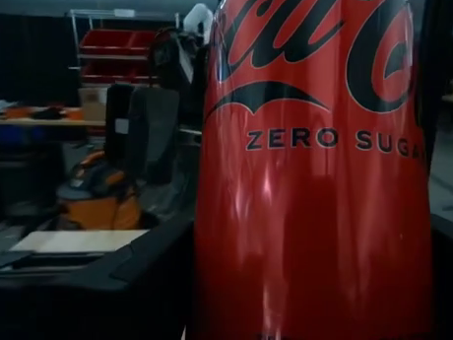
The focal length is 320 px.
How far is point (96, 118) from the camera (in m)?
2.37
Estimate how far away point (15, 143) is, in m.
2.53
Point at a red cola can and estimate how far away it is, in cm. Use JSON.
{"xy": [313, 216], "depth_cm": 6.8}
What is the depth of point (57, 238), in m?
0.66
